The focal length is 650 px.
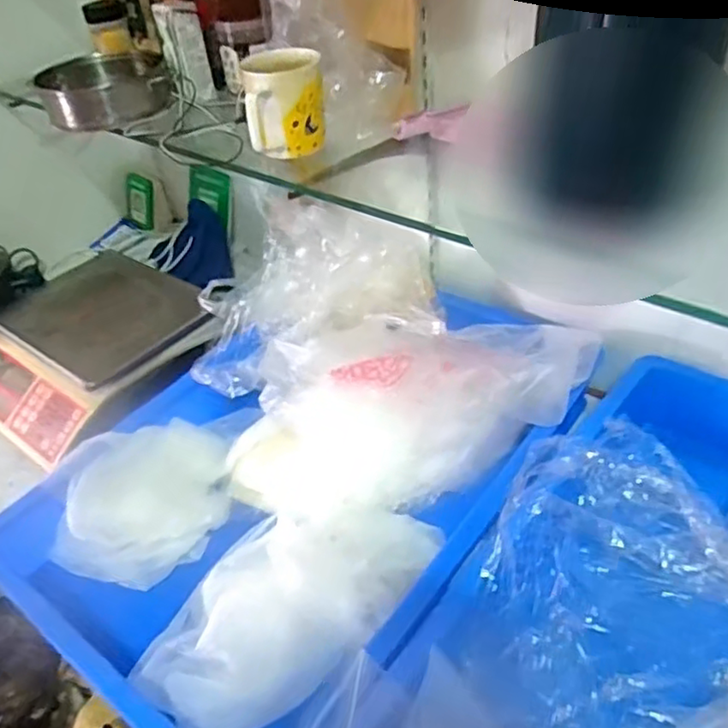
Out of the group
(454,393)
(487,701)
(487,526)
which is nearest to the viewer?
(487,701)

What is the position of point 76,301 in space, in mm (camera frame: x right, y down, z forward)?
(-403, -88, 912)

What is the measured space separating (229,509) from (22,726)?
80.5cm

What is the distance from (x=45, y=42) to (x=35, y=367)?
2.232 ft

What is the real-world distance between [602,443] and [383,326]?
0.967 feet

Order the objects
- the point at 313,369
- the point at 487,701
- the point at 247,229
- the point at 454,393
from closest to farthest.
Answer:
the point at 487,701, the point at 454,393, the point at 313,369, the point at 247,229

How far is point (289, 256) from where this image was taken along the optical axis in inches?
34.01

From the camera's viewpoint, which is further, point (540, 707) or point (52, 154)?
point (52, 154)

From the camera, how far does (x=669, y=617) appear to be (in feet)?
1.820

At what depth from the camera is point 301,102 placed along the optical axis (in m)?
0.674

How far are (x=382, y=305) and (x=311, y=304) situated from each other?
90mm

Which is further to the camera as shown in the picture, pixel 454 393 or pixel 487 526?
pixel 454 393

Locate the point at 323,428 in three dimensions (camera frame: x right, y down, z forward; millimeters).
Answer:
(-44, 70, 704)

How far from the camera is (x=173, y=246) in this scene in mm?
1138

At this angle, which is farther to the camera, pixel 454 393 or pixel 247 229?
pixel 247 229

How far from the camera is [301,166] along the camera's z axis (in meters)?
0.741

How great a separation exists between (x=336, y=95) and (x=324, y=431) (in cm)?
36.9

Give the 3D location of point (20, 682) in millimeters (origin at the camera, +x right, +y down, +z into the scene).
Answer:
(-631, 584, 1192)

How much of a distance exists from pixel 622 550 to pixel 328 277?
1.461ft

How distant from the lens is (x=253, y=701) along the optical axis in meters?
0.553

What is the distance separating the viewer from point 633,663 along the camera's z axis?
1.706ft

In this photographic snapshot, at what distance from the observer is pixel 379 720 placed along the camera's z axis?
0.484 metres

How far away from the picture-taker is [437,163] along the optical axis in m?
0.814
